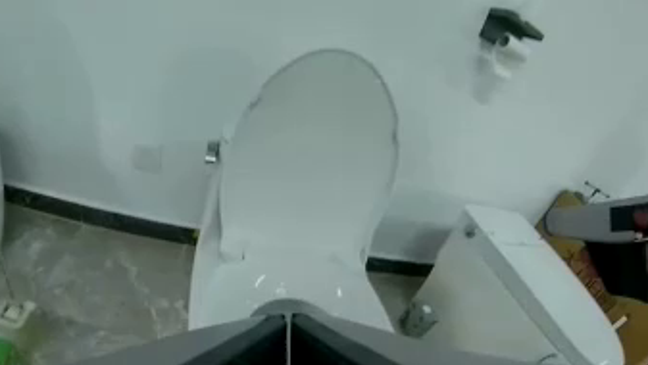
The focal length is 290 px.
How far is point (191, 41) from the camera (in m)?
0.715
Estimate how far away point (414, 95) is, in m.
0.821
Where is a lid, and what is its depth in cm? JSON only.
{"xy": [308, 168], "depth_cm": 56.2}
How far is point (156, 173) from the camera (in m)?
0.903
